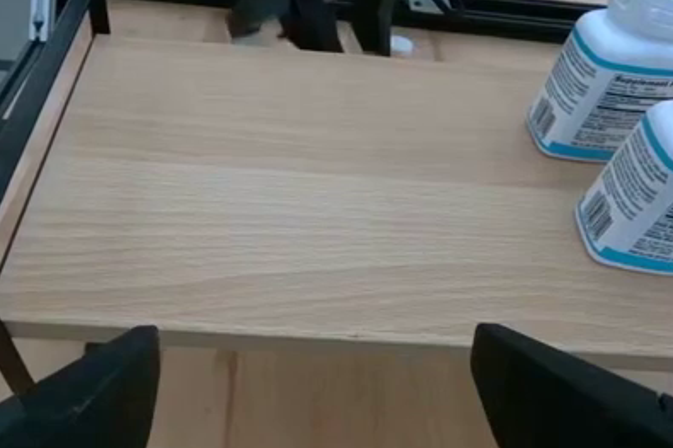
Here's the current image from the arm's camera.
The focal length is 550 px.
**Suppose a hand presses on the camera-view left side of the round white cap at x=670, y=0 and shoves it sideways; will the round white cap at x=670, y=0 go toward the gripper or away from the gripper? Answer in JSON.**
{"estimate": "away from the gripper"}

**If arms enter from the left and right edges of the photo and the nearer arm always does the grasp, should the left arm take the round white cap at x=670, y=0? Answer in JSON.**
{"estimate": "no"}

